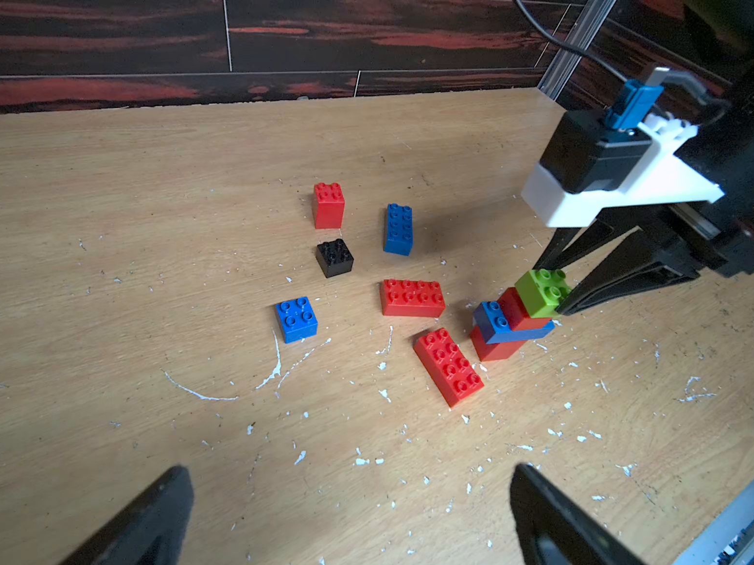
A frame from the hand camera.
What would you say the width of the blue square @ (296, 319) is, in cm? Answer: 3.3 centimeters
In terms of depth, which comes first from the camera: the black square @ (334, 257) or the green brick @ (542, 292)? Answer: Should be the green brick.
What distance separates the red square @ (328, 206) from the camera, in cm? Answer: Looks like 37.6 centimeters.
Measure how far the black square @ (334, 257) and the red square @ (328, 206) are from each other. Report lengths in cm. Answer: It comes to 6.3 centimeters.
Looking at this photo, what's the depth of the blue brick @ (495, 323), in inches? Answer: 11.3 inches, roughly.
